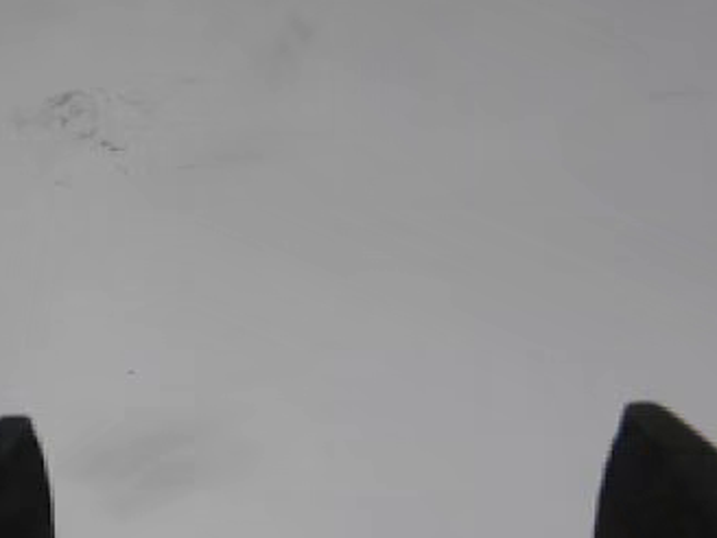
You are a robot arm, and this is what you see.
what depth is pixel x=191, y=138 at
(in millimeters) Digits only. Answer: 472
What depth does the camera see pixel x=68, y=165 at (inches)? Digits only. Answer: 18.4
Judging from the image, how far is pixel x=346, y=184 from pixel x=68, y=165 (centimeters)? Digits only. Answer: 12.3
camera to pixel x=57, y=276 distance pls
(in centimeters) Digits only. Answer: 42.8
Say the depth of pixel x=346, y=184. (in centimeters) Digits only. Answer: 45.1
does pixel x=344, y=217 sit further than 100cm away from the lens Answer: no
